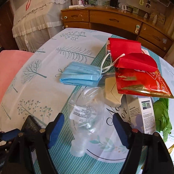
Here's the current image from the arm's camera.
distance the surface at (80, 47) to the surface at (119, 147) - 29.4 cm
the surface at (52, 78) range from camera - 19.5 cm
the surface at (61, 121) camera range - 10.1 cm
distance from the surface at (77, 135) to the surface at (103, 108) - 7.2 cm
closest to lens, the surface at (80, 47) or the surface at (119, 147) - The surface at (119, 147)
